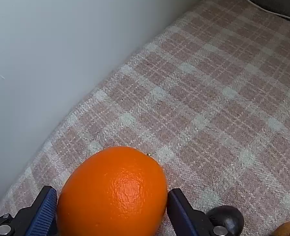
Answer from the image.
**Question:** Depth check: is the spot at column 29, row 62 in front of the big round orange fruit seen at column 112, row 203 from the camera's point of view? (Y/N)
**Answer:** N

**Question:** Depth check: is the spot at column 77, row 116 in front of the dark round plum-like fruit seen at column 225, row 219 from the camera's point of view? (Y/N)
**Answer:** N

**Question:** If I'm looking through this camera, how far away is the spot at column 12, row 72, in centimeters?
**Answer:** 14.7 cm

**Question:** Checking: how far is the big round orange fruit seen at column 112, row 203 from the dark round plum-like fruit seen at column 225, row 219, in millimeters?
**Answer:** 68 mm

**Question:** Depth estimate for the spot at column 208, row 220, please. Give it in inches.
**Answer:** 3.2 in

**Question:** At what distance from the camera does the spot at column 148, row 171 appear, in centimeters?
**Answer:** 10.5 cm

